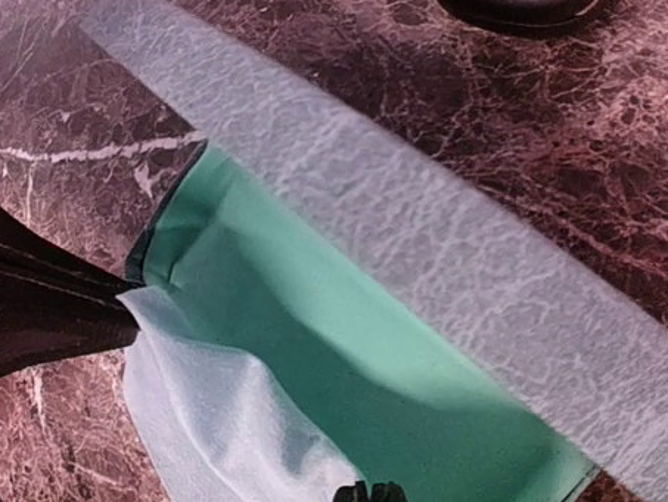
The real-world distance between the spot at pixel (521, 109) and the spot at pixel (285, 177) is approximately 101 millimetres.
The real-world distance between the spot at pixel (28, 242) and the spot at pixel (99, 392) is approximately 114 millimetres.
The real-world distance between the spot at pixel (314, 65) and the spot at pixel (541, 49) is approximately 83 millimetres.
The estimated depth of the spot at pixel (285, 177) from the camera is 70 millimetres.
